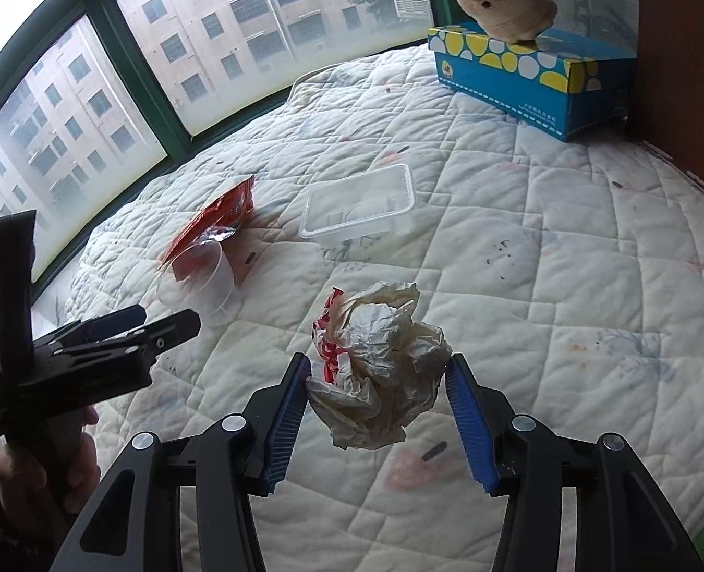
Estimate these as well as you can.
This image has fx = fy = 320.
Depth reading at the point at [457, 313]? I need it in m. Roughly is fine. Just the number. 0.19
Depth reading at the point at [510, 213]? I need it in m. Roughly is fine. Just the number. 0.22
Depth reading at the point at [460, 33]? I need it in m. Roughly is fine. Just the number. 0.27
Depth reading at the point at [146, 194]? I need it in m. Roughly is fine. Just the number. 0.48
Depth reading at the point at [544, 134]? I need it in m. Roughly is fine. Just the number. 0.25
